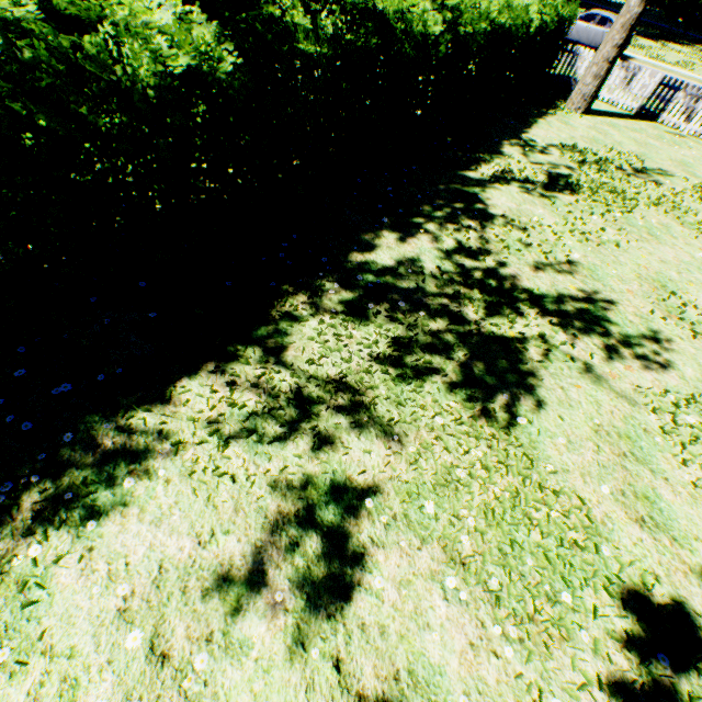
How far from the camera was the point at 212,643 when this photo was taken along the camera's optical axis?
249cm

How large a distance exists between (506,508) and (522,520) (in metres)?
0.19

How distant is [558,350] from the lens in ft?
16.1

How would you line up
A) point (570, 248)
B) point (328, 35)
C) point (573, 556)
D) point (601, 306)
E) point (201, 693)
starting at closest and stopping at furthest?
point (201, 693)
point (573, 556)
point (328, 35)
point (601, 306)
point (570, 248)

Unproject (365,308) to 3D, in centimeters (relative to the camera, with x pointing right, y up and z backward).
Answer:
(20, 58, -478)

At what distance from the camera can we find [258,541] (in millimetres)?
2918

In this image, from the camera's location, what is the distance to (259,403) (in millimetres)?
3662

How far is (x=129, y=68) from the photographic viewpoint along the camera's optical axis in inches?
123

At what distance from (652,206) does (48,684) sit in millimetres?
12518

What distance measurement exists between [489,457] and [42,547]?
3979 millimetres

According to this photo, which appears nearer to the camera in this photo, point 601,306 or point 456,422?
point 456,422

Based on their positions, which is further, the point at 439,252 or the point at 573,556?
the point at 439,252

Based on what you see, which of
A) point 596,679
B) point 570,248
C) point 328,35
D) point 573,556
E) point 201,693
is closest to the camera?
point 201,693

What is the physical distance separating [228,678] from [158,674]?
0.46 m

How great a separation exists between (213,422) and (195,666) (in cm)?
181

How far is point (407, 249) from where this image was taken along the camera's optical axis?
227 inches

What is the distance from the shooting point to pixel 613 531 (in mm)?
3469

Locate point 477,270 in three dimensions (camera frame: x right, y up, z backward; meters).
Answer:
(2.07, 1.32, -5.75)

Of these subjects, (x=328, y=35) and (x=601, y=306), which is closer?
(x=328, y=35)

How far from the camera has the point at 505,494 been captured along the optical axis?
3.52 metres

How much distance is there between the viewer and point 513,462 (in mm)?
3748

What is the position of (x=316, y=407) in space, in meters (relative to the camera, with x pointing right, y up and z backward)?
(-0.37, -0.60, -3.76)

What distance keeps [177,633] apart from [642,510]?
444 cm
